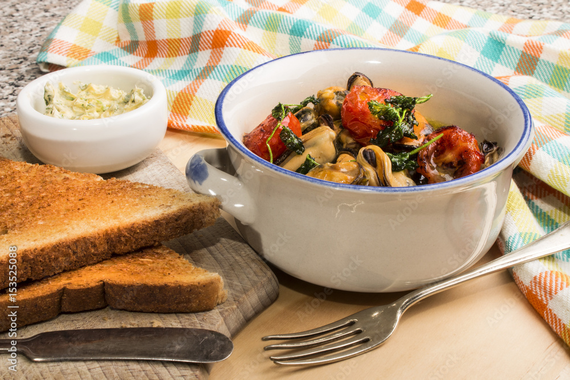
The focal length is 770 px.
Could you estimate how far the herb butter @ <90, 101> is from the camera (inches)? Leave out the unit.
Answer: 18.2
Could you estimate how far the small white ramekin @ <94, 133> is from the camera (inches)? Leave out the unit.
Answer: 17.4
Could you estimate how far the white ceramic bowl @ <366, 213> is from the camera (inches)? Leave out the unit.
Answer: 12.9
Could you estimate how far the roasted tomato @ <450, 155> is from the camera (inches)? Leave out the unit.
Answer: 14.5
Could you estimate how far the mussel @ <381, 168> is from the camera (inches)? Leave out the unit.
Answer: 14.0
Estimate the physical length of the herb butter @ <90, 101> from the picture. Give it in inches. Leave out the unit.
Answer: 2.4
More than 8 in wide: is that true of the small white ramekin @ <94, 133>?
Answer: No.
